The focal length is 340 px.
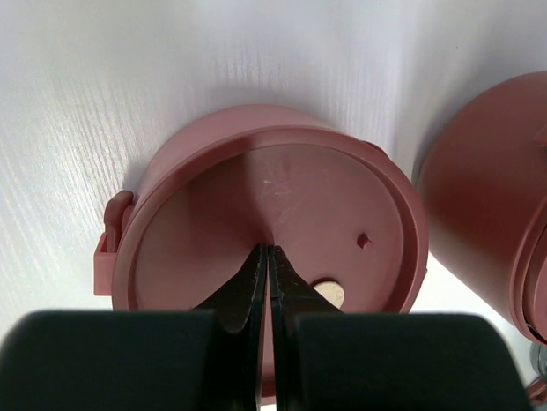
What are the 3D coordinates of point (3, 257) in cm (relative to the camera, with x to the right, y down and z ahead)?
(-14.9, 2.9, 18.7)

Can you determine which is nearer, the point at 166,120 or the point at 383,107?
the point at 166,120

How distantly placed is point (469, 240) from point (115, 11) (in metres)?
0.21

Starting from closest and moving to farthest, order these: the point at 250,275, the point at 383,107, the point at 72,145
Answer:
the point at 250,275 < the point at 72,145 < the point at 383,107

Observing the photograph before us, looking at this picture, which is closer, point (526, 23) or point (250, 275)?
point (250, 275)

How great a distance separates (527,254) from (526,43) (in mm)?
146

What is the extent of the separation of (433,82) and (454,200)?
0.07 metres

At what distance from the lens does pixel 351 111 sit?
20.2 centimetres

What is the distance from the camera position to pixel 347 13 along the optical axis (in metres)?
0.18

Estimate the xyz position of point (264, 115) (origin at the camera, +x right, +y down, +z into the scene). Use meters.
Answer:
(-0.004, -0.041, 0.158)

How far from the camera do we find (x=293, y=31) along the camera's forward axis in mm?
178

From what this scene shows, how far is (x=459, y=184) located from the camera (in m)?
0.19

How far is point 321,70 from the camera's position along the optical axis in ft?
0.62

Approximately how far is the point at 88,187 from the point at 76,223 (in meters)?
0.02

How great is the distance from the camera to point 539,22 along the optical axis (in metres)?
0.21

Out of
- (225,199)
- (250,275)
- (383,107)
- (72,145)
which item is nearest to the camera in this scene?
(250,275)

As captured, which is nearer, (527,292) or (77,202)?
(527,292)

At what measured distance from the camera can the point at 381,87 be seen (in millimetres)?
201

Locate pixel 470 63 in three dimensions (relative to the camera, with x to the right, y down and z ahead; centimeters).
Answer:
(12.1, -8.7, 20.9)

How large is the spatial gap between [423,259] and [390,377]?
155 millimetres

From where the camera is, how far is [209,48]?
17.1 centimetres

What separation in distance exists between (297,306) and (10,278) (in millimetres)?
191

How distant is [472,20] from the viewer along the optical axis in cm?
19.8
